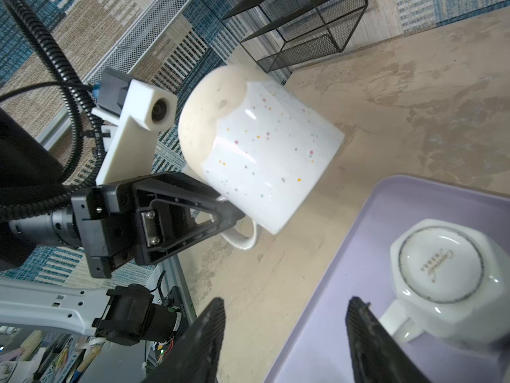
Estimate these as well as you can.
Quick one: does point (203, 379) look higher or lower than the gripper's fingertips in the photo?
lower

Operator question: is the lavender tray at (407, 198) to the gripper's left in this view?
no

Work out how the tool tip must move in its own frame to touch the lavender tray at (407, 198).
right by 164 millimetres, then down by 52 millimetres, then forward by 186 millimetres

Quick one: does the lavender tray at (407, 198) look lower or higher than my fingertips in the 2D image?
higher

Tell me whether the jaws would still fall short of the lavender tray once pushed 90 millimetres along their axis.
yes

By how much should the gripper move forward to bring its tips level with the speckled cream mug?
roughly 65 millimetres

